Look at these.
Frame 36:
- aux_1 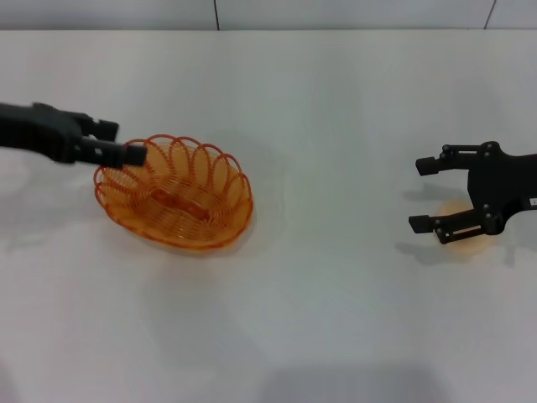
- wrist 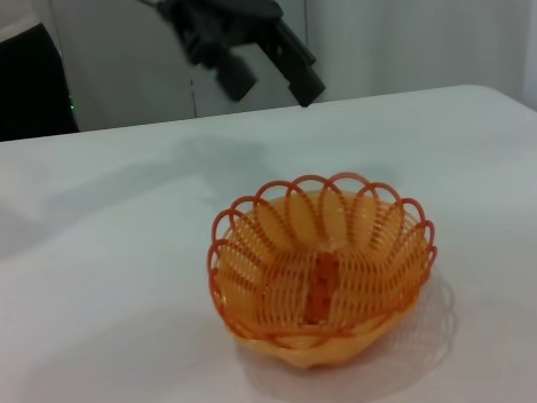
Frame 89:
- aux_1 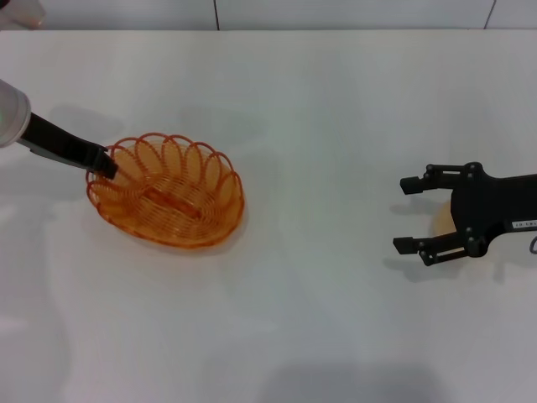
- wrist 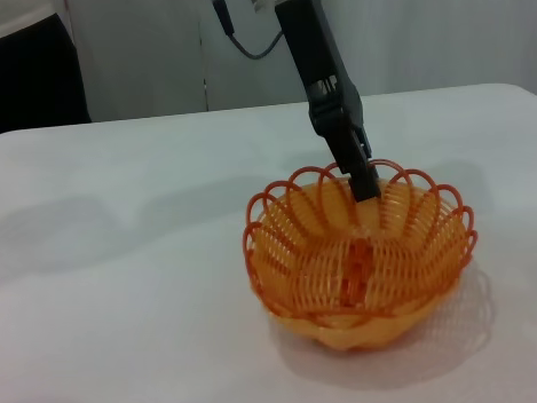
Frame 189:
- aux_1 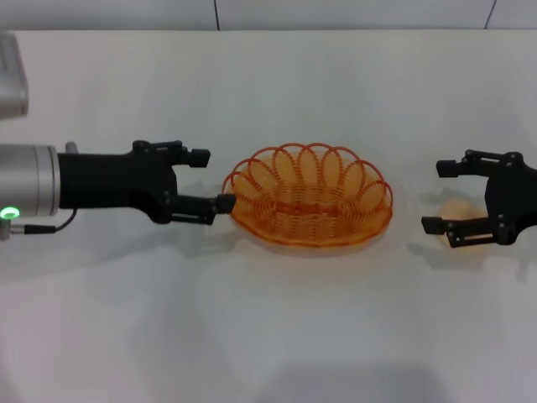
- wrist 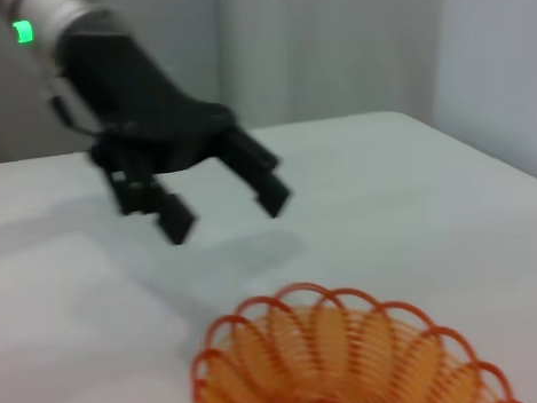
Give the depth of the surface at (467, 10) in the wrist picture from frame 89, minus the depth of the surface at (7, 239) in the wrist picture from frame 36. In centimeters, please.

52.2 centimeters

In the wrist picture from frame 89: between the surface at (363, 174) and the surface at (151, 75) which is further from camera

the surface at (151, 75)

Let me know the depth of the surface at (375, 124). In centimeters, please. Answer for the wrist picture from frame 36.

74.7 centimeters

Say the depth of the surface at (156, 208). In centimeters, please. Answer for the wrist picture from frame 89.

56.5 centimeters

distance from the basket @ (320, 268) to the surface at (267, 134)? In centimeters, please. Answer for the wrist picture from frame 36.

29.3 centimeters

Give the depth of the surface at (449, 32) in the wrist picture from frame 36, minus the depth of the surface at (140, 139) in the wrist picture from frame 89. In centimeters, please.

38.9 centimeters

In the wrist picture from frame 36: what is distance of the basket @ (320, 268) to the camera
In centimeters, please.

46.6 centimeters

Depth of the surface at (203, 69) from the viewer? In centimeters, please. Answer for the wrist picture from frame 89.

177.1 centimeters

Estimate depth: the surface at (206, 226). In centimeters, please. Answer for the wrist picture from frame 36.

56.1 centimeters

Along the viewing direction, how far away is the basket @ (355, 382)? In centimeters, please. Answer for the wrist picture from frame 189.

35.5 centimeters

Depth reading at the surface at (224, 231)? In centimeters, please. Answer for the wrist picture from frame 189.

58.7 centimeters

